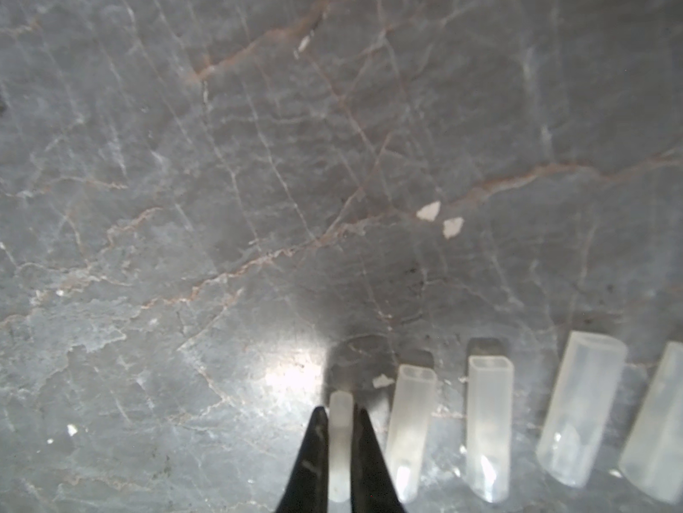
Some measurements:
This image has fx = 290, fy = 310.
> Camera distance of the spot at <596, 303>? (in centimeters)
7.8 centimeters
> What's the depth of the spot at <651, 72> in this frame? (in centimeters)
6.2 centimeters
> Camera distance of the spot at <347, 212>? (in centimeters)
8.0 centimeters
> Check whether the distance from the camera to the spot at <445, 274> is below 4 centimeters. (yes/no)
No
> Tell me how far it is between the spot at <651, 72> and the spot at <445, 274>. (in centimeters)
6.0 centimeters
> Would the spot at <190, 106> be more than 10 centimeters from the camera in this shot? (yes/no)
No
